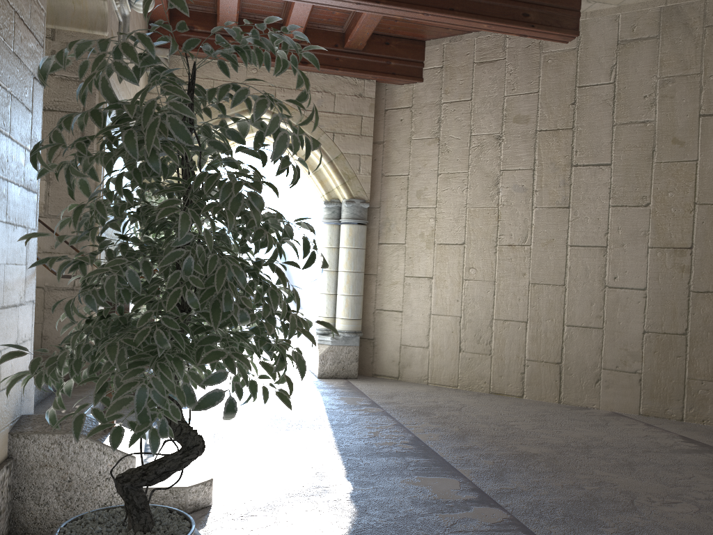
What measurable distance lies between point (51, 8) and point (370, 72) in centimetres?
309

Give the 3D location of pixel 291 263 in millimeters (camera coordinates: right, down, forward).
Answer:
(-161, -81, 1526)

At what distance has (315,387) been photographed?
5487 millimetres

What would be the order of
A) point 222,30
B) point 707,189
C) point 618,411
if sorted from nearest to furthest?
point 707,189, point 618,411, point 222,30

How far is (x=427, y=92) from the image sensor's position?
5.99 m

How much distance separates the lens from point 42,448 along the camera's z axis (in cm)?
213

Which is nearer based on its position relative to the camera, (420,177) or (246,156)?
(420,177)

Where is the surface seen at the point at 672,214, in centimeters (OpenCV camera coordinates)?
(249, -64, 487)

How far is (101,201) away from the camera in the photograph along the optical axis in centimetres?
135

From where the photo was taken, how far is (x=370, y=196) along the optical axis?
20.7ft

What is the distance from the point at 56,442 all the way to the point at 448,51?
507 centimetres

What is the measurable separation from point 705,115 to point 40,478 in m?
5.03

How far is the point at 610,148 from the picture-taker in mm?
5114

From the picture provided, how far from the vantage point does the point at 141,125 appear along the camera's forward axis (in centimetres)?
129

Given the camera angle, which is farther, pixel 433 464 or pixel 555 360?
pixel 555 360

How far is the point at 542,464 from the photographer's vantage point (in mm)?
3423

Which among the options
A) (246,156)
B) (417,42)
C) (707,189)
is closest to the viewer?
(707,189)

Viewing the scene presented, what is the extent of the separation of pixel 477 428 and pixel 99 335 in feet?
10.7

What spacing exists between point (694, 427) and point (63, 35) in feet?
16.5

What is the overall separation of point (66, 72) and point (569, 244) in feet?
13.1

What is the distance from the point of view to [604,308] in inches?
202

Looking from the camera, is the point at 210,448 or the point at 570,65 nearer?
the point at 210,448

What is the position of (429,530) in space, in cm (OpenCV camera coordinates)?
(29, 92, 243)
